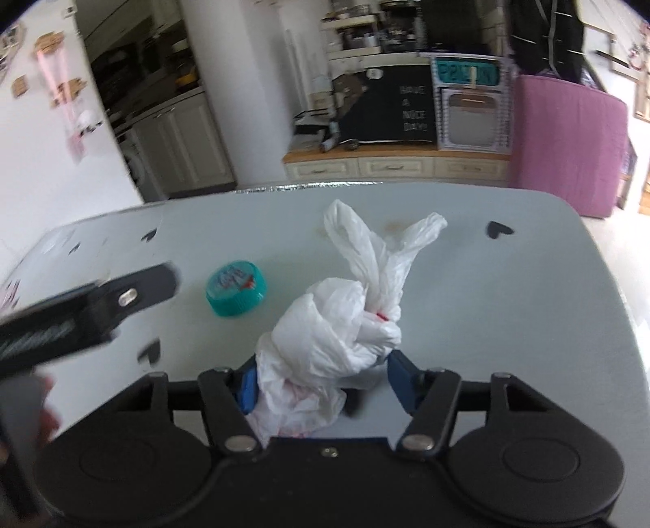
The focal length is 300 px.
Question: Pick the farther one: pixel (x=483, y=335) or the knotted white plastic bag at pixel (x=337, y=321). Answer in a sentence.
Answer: Measured from the camera, the farther of pixel (x=483, y=335) and the knotted white plastic bag at pixel (x=337, y=321) is pixel (x=483, y=335).

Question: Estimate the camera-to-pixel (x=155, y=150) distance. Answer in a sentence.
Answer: The z-distance from the camera to pixel (x=155, y=150) is 2.07 meters.

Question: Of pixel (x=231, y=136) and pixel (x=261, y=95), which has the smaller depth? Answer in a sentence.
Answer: Between pixel (x=231, y=136) and pixel (x=261, y=95), the lens is nearest to pixel (x=261, y=95).

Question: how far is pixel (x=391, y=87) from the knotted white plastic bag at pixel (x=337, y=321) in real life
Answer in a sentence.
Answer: From the knotted white plastic bag at pixel (x=337, y=321) to pixel (x=391, y=87) it is 1.79 meters.

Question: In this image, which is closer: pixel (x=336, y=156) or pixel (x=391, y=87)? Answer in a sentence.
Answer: The nearer to the camera, of pixel (x=336, y=156) and pixel (x=391, y=87), is pixel (x=391, y=87).

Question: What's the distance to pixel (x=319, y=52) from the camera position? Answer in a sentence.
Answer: The estimated depth of pixel (x=319, y=52) from the camera is 1.71 meters.

